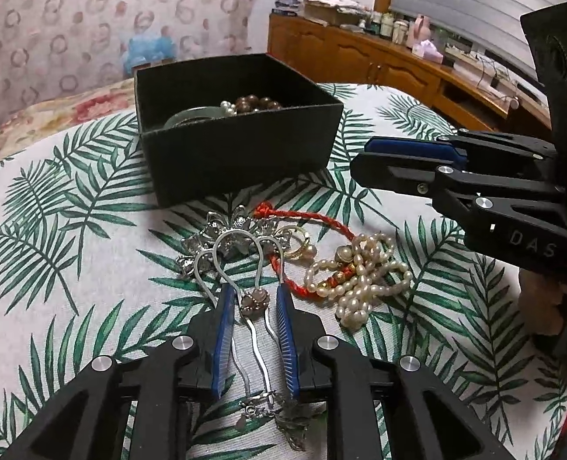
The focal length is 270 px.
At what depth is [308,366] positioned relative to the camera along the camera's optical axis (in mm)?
72

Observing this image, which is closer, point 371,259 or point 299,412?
point 299,412

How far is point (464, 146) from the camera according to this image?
0.405 feet

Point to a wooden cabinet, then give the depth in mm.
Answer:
[380,59], 1158 mm

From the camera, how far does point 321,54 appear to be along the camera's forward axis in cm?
147.2

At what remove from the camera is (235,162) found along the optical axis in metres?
0.16

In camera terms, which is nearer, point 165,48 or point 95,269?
point 95,269

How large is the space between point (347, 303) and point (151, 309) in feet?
0.32

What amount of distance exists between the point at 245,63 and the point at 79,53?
1906mm

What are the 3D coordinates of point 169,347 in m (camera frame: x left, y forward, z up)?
(0.035, 0.074, -0.037)

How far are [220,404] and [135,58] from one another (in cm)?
203.2

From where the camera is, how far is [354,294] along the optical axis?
0.430 ft

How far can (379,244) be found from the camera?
16.4cm

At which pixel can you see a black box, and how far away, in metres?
(240, 146), 0.150 metres

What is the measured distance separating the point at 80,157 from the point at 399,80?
1409mm

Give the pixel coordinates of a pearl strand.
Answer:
(363, 277)

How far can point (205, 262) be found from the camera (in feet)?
0.44

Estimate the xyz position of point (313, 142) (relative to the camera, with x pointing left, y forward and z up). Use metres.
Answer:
(-0.021, 0.175, 0.059)

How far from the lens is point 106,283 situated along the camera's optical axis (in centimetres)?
12.1

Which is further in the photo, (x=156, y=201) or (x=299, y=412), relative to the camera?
(x=156, y=201)

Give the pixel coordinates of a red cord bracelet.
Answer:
(314, 225)
